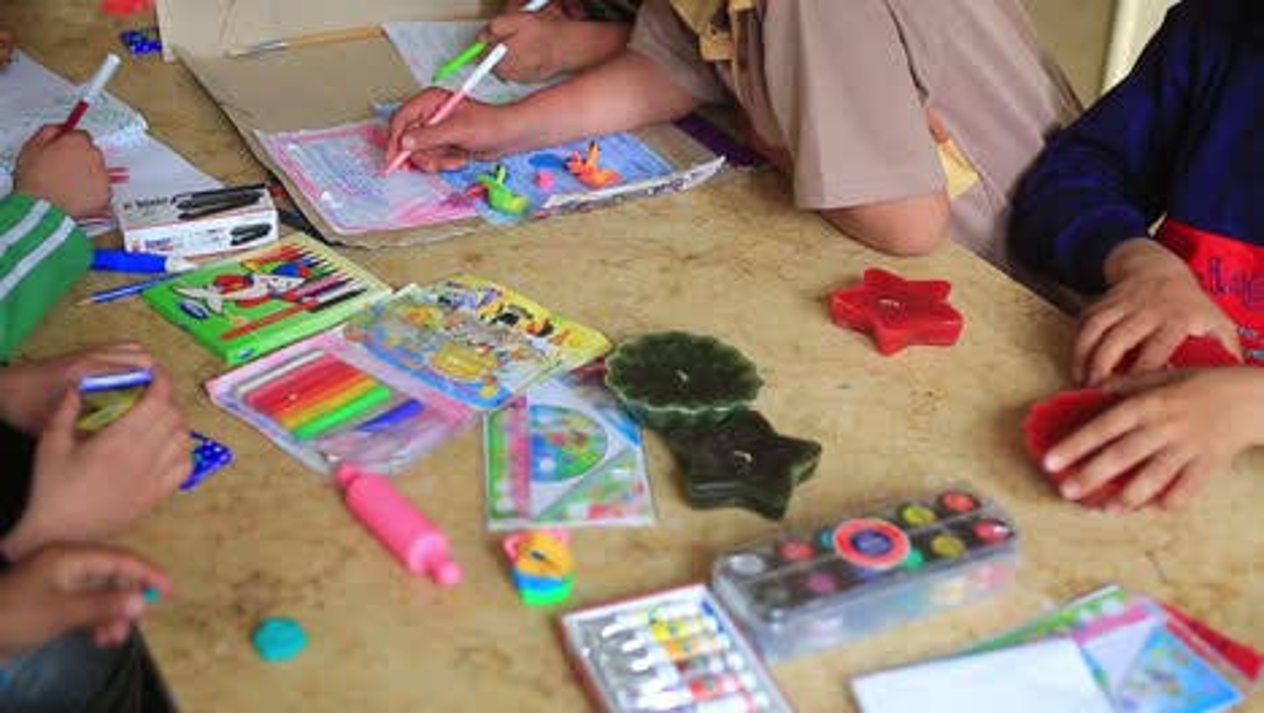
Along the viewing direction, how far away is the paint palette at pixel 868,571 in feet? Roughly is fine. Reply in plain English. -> 5 ft or so.
